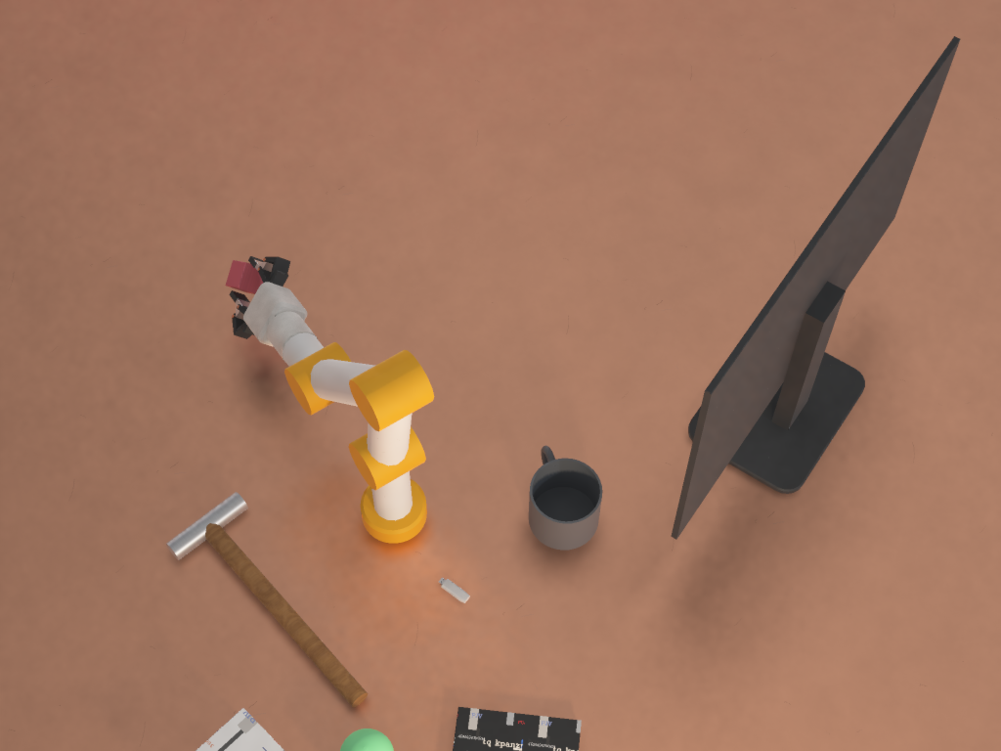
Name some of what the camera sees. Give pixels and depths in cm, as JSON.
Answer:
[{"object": "block", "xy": [243, 277], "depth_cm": 215.0}, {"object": "mug", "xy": [564, 502], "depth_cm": 210.6}]

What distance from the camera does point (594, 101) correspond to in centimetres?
244.8

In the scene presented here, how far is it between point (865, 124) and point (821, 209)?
0.581 feet

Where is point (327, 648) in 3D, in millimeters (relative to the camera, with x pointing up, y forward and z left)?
(-335, 1987, 212)

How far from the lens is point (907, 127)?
1.895 m

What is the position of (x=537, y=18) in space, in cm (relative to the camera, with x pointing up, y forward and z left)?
(55.8, 253.2, -5.7)

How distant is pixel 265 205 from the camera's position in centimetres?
234.7

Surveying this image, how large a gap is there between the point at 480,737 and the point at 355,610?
233mm

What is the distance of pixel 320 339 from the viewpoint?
2.233m

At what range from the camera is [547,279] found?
89.98 inches

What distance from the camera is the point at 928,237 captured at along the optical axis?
232.5 centimetres

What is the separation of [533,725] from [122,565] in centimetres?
56.3

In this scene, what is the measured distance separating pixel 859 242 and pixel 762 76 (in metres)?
0.526

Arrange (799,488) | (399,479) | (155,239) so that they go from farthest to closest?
(155,239), (799,488), (399,479)

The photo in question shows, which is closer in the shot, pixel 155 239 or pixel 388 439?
pixel 388 439

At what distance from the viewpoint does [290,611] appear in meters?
2.006

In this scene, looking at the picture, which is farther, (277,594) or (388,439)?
(277,594)

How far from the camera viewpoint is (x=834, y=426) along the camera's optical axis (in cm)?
215.7
